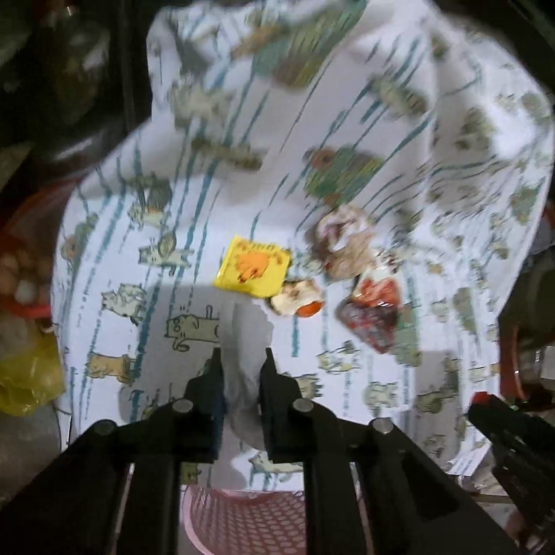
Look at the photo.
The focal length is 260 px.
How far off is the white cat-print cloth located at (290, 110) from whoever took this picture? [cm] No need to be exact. Looks like 14 cm.
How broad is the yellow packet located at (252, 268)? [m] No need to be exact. Looks like 0.06 m.
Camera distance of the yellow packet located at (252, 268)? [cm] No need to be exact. The depth is 23 cm.
